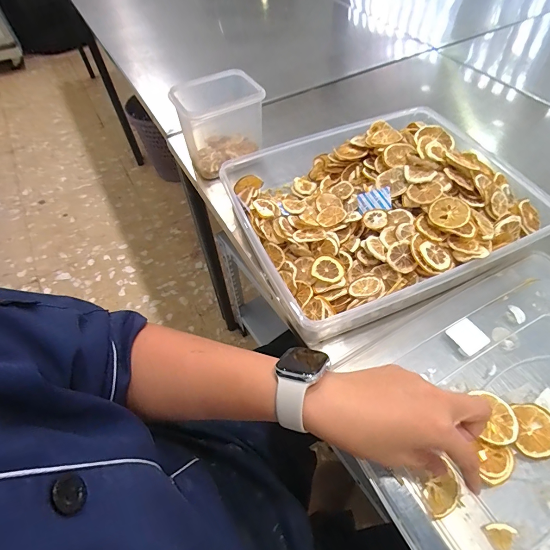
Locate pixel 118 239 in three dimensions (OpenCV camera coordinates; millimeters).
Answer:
(-674, -154, 1463)

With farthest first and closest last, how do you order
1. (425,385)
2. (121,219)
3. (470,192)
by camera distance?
(121,219)
(470,192)
(425,385)

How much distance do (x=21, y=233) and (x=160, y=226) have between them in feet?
1.970

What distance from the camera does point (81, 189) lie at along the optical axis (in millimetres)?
1646

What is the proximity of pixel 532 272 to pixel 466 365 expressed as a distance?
16.8cm

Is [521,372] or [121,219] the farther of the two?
[121,219]

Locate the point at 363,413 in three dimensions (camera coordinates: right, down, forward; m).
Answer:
(0.066, 0.104, 0.255)

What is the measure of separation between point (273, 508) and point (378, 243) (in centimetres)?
35.2

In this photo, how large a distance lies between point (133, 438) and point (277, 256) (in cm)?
24.6

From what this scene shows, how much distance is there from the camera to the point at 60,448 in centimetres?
20.3

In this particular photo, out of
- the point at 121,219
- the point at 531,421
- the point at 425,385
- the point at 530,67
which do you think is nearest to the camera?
the point at 425,385

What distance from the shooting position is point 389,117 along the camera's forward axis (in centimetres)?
54.5

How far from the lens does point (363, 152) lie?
0.504 m

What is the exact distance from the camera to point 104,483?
20.9cm

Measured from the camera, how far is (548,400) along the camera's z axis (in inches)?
13.41

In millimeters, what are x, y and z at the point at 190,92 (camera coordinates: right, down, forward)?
(-127, -276, 516)

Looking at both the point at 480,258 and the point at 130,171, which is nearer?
the point at 480,258

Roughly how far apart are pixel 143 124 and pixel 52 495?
4.812 ft

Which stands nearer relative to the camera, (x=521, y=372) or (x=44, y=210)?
(x=521, y=372)

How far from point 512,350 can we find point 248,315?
2.808ft

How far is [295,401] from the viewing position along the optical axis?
0.258 meters

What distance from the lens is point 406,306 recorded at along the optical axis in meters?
0.408

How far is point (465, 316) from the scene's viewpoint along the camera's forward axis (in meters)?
0.395
